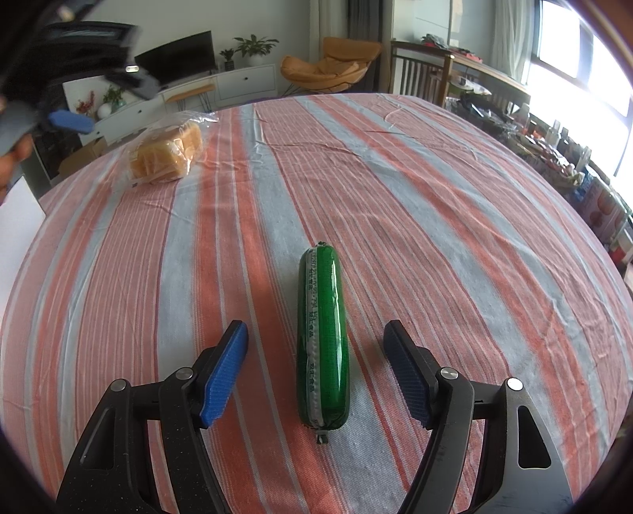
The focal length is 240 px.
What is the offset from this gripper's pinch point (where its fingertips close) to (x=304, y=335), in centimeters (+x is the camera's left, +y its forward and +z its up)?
(0.5, -2.9, 0.5)

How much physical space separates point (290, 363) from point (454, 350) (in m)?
0.090

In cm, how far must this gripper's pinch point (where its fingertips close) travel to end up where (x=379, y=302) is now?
3.9

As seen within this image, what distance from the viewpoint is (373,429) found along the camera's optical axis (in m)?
0.092

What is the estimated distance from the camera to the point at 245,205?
192mm

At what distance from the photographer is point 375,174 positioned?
0.219 meters

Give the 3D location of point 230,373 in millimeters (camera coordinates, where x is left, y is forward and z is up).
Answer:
(35, 91, -47)

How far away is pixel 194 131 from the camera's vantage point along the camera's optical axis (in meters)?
0.224

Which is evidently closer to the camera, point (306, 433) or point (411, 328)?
point (306, 433)

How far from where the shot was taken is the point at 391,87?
1.739 metres

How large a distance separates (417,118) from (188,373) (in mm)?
463

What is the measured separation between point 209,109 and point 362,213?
271.0 cm

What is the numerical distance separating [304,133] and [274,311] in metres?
0.246

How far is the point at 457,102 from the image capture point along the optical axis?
530 mm

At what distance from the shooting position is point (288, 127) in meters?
0.301

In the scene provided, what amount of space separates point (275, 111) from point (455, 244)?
0.357 metres

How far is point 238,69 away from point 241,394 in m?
2.795

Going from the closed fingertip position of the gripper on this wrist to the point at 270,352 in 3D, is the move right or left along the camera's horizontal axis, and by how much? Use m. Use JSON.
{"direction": "left", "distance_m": 0.024}

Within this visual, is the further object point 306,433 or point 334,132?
point 334,132

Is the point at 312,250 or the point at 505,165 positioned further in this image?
the point at 505,165

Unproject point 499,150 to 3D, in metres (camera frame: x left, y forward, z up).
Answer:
(-0.318, 0.296, 0.191)

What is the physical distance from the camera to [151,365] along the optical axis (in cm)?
10.9

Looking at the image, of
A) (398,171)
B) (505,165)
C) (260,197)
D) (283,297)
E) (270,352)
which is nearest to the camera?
(270,352)

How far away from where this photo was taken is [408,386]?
0.268ft

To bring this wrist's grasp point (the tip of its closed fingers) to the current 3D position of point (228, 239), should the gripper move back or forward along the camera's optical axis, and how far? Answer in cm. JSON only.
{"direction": "forward", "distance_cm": 3.9}

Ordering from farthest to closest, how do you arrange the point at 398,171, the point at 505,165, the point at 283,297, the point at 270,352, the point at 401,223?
1. the point at 505,165
2. the point at 398,171
3. the point at 401,223
4. the point at 283,297
5. the point at 270,352

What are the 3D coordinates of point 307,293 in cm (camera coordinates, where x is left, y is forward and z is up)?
(0.3, 11.3, -1.5)
